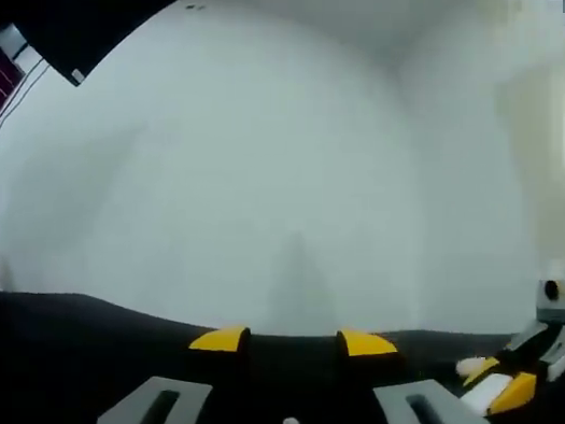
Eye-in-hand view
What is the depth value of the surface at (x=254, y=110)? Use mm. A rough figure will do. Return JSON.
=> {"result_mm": 769}
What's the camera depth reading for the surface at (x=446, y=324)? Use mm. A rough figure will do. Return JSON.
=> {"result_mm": 622}
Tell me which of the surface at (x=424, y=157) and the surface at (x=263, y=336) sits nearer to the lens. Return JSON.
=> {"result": "surface at (x=263, y=336)"}
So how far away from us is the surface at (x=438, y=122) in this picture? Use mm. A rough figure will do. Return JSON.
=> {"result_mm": 821}
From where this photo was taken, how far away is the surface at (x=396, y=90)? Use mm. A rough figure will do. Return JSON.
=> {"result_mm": 1087}
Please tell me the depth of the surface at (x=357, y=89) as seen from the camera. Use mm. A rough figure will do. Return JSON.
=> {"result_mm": 973}
